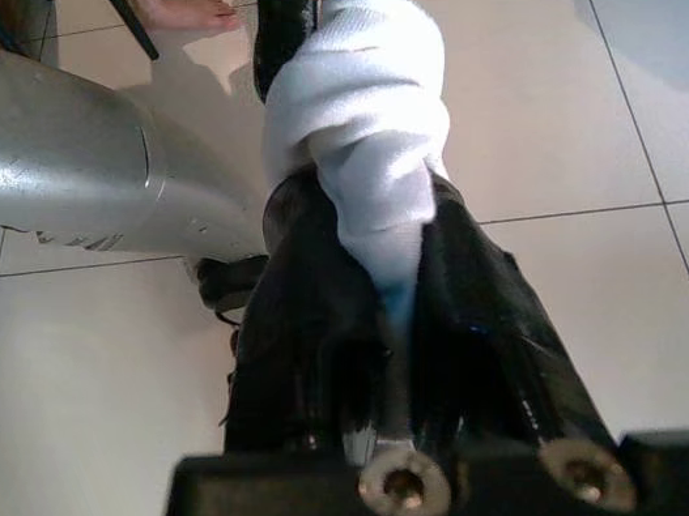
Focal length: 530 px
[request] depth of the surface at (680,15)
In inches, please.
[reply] 36.5
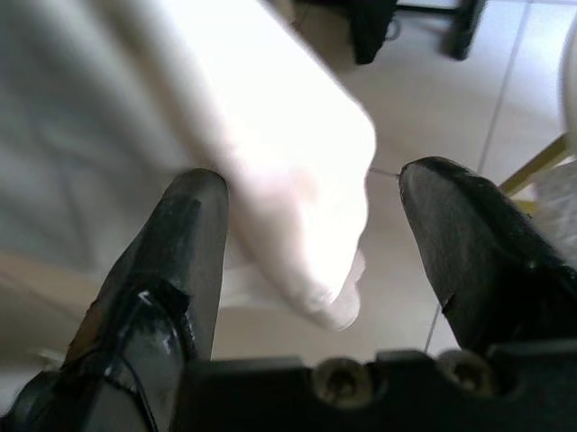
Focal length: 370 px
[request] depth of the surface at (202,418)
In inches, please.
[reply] 2.6
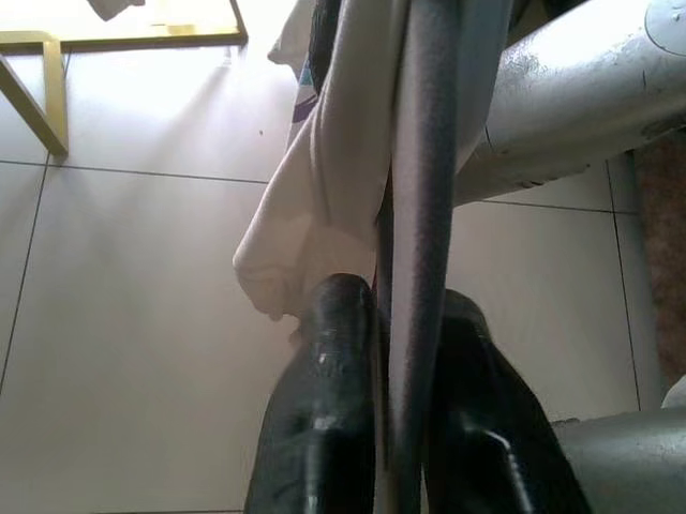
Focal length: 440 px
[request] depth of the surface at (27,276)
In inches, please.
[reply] 27.8
